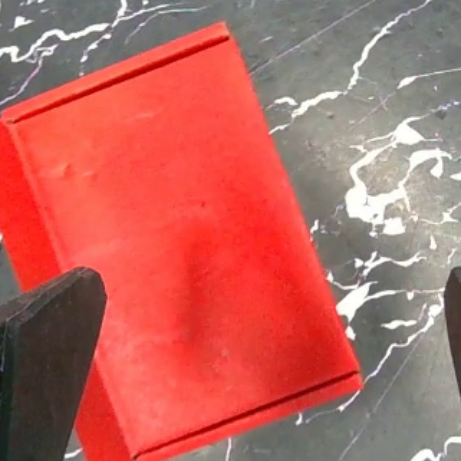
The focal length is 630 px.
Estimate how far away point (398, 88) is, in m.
0.229
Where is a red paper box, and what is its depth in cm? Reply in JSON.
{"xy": [138, 190], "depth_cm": 20.3}
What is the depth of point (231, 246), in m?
0.203
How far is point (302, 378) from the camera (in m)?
0.202
